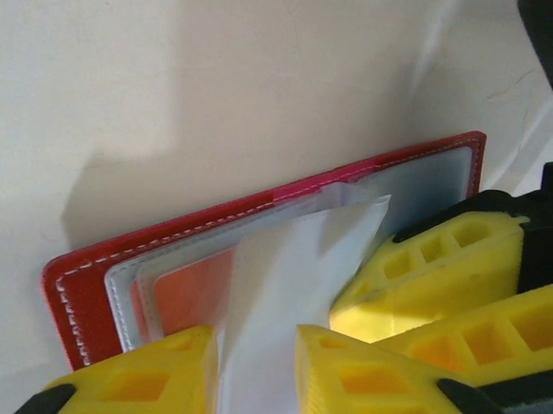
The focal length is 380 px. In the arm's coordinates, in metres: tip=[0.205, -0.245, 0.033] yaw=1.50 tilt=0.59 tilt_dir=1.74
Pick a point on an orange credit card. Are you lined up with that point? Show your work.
Orange credit card: pixel (194, 291)
Going straight down, the gripper lands at: (231, 319)
Gap right in the image ~ -0.011 m
Gap up in the image ~ 0.013 m
Image right, in the arm's axes = (cos(yaw), sin(yaw)) = (cos(1.50), sin(1.50)) = (0.071, 0.997)
Image up, in the arm's axes = (-sin(yaw), cos(yaw)) = (-0.997, 0.071)
Move = gap right * image right + gap up * image up = -0.011 * (0.071, 0.997) + 0.013 * (-0.997, 0.071) = (-0.014, -0.010) m
Target = tip + move = (0.205, -0.245) + (-0.014, -0.010) = (0.191, -0.255) m
Length of the move = sqrt((-0.014)**2 + (-0.010)**2) = 0.017 m
Lined up (within 0.02 m)? 0.017 < 0.02, so yes
